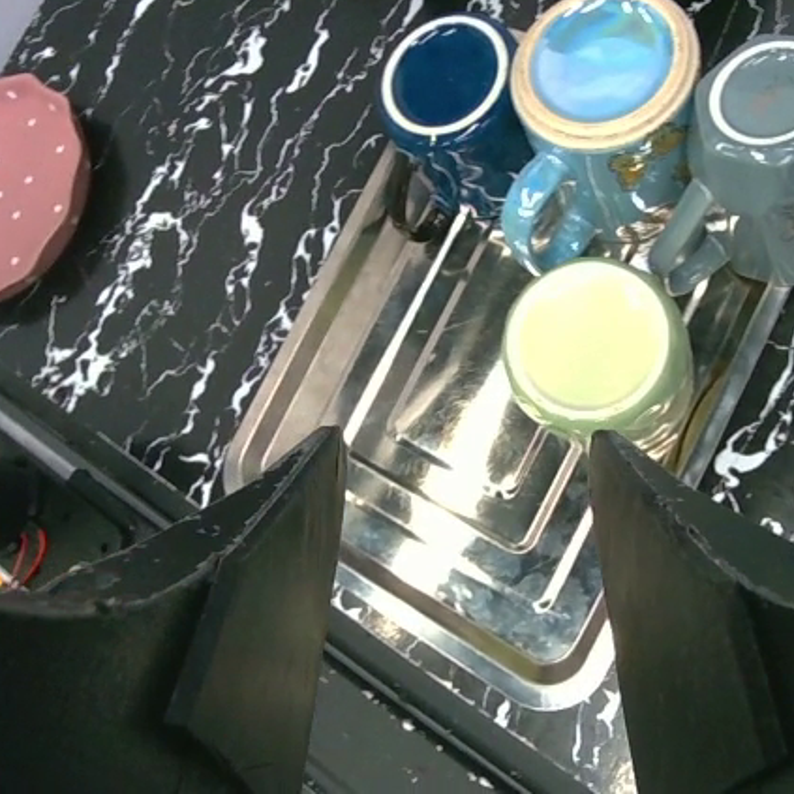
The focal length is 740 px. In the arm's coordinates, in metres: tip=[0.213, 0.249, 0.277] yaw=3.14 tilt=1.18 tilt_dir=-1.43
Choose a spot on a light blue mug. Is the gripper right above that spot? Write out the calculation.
Light blue mug: at (607, 66)
Spot straight below the gripper: (632, 518)
Gap right in the image: about 0.018 m (measured parallel to the ground, though from here the point appears left of the landing spot)
Gap up in the image: about 0.187 m
Image right, in the arm's axes = (cos(yaw), sin(yaw)) = (cos(3.14), sin(3.14)) = (-1.000, 0.002)
Image up, in the arm's axes = (-sin(yaw), cos(yaw)) = (-0.002, -1.000)
Move = gap right * image right + gap up * image up = 0.018 * (-1.000, 0.002) + 0.187 * (-0.002, -1.000) = (-0.018, -0.187) m
Goal = tip + move = (0.213, 0.249) + (-0.018, -0.187) = (0.195, 0.062) m
Length of the move = sqrt((-0.018)^2 + (-0.187)^2) = 0.188 m
Lined up (within 0.02 m)? 0.188 >= 0.02, so no
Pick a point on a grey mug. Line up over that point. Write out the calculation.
Grey mug: at (787, 126)
Spot straight below the gripper: (632, 518)
Gap right in the image: about 0.085 m
Gap up in the image: about 0.140 m
Image right, in the arm's axes = (cos(yaw), sin(yaw)) = (cos(3.14), sin(3.14)) = (-1.000, 0.002)
Image up, in the arm's axes = (-sin(yaw), cos(yaw)) = (-0.002, -1.000)
Move = gap right * image right + gap up * image up = 0.085 * (-1.000, 0.002) + 0.140 * (-0.002, -1.000) = (-0.085, -0.140) m
Goal = tip + move = (0.213, 0.249) + (-0.085, -0.140) = (0.128, 0.109) m
Length of the move = sqrt((-0.085)^2 + (-0.140)^2) = 0.164 m
Lined up before the move (within 0.02 m)? 0.164 >= 0.02, so no
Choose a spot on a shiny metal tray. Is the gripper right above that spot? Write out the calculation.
Shiny metal tray: at (470, 520)
Spot straight below the gripper: (632, 518)
Gap right in the image: about -0.090 m
Gap up in the image: about 0.002 m
Image right, in the arm's axes = (cos(yaw), sin(yaw)) = (cos(3.14), sin(3.14)) = (-1.000, 0.002)
Image up, in the arm's axes = (-sin(yaw), cos(yaw)) = (-0.002, -1.000)
Move = gap right * image right + gap up * image up = -0.090 * (-1.000, 0.002) + 0.002 * (-0.002, -1.000) = (0.090, -0.002) m
Goal = tip + move = (0.213, 0.249) + (0.090, -0.002) = (0.303, 0.247) m
Length of the move = sqrt(0.090^2 + (-0.002)^2) = 0.090 m
Lined up (within 0.02 m)? 0.090 >= 0.02, so no
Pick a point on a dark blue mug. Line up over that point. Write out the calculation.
Dark blue mug: at (443, 85)
Spot straight below the gripper: (632, 518)
Gap right in the image: about -0.070 m
Gap up in the image: about 0.218 m
Image right, in the arm's axes = (cos(yaw), sin(yaw)) = (cos(3.14), sin(3.14)) = (-1.000, 0.002)
Image up, in the arm's axes = (-sin(yaw), cos(yaw)) = (-0.002, -1.000)
Move = gap right * image right + gap up * image up = -0.070 * (-1.000, 0.002) + 0.218 * (-0.002, -1.000) = (0.070, -0.218) m
Goal = tip + move = (0.213, 0.249) + (0.070, -0.218) = (0.283, 0.031) m
Length of the move = sqrt(0.070^2 + (-0.218)^2) = 0.229 m
Lined up before the move (within 0.02 m)? 0.229 >= 0.02, so no
